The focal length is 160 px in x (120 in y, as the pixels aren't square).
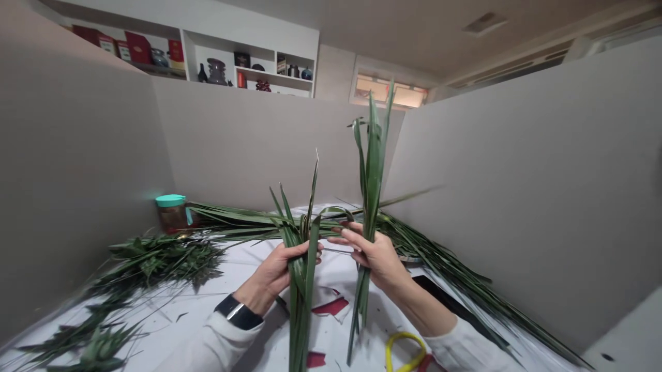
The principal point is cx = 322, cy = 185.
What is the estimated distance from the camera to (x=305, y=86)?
182.5 centimetres

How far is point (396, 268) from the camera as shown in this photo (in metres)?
0.22

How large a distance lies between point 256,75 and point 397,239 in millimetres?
2313

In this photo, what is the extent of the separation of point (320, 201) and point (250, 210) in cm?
26.9

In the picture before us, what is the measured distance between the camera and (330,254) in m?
0.49

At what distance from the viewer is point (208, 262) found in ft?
1.36

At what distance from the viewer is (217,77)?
1.62 meters

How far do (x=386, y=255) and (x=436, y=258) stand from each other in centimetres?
31.7

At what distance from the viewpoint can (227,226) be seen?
1.908 ft

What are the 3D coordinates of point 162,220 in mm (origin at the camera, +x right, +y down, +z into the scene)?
(-489, 140, 497)

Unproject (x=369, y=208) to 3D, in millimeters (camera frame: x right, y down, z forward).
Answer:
(81, 53, 283)

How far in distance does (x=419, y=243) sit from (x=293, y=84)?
2.21 meters

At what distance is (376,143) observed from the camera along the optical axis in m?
0.33

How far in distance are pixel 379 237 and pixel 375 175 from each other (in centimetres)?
14.6

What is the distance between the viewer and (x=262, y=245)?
511 millimetres

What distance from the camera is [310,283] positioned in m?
0.25

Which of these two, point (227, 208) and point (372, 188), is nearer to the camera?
point (372, 188)

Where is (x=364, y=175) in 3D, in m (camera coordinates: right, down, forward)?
(0.079, -0.024, 0.307)

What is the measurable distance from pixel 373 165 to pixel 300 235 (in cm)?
22.7
